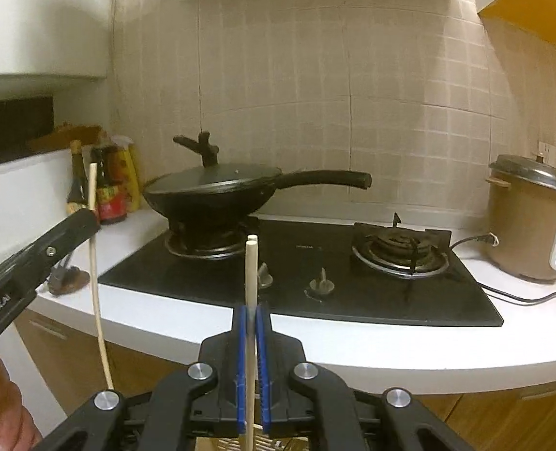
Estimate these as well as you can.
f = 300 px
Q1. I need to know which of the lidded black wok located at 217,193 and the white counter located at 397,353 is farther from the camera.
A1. Of the pair the lidded black wok located at 217,193 and the white counter located at 397,353, the one farther out is the lidded black wok.

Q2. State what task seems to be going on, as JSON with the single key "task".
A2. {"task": "handling thin wooden sticks that look like chopsticks"}

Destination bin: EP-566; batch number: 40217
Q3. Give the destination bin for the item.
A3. EP-566

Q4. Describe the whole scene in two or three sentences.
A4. A kitchen counter holds a black gas hob with a lidded wok on its left burner, in front of a beige tiled wall. A brown cooker with a lid stands at the right, and bottles stand at the left. In the foreground, a gripper holds a thin wooden stick upright, with a second stick and part of a hand at the left.

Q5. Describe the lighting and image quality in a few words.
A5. Indoor light, slightly soft and grainy

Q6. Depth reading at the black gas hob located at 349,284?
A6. The camera depth at the black gas hob located at 349,284 is 0.489 meters.

